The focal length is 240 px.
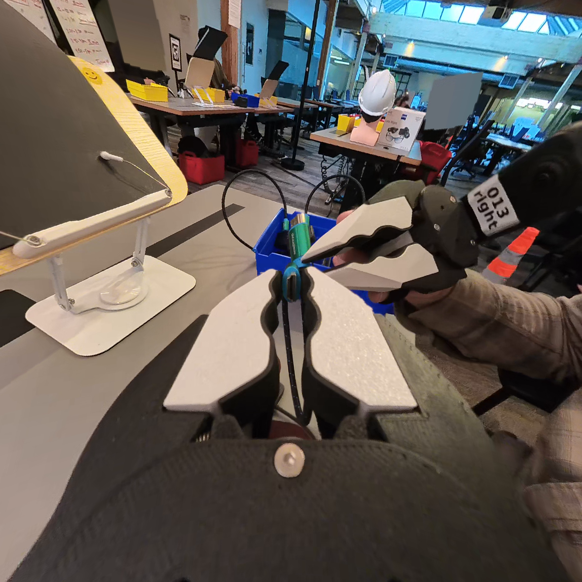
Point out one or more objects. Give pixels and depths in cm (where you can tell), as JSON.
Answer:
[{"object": "white printed tag", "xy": [492, 206], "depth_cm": 18.7}, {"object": "blue bin", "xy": [267, 248]}, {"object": "blue-cased hdmi plug", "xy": [291, 285], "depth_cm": 13.1}]

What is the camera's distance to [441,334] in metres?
0.33

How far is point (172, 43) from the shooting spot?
2.80m

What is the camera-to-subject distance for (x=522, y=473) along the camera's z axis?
29.0 cm

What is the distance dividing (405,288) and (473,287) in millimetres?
187

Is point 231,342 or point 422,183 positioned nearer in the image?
point 231,342

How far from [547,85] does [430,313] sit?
8.11 m

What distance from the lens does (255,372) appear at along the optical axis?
7.1cm

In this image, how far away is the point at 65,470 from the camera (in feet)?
0.85

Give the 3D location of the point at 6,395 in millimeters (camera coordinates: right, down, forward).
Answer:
(-351, 129, 302)

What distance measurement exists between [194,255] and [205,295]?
142 millimetres

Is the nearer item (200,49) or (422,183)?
(422,183)

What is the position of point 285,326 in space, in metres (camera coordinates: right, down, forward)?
(-0.005, 0.030, 0.206)

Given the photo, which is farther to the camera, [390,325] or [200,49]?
[200,49]

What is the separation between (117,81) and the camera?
2.21 meters

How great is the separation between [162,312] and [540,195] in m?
0.49

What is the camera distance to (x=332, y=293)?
105 millimetres

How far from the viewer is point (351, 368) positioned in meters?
0.07
